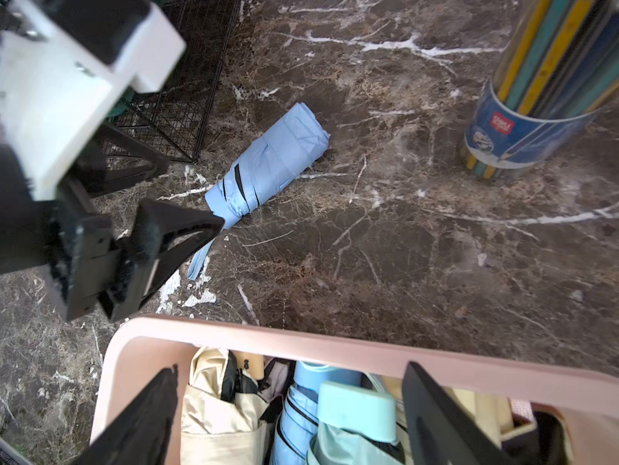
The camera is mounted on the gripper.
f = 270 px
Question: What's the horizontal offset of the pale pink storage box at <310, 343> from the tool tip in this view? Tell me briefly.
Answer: Maybe 13 millimetres right.

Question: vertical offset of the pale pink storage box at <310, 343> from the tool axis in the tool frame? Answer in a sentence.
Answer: Move the gripper 29 millimetres down.

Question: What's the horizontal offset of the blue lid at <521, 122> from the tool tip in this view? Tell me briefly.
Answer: Maybe 157 millimetres right.

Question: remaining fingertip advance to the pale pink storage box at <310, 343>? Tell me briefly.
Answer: Something like 43 millimetres.

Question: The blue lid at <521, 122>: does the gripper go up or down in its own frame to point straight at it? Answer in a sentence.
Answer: Move the gripper up.

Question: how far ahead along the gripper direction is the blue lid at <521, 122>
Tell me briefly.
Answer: About 131 millimetres, forward only.

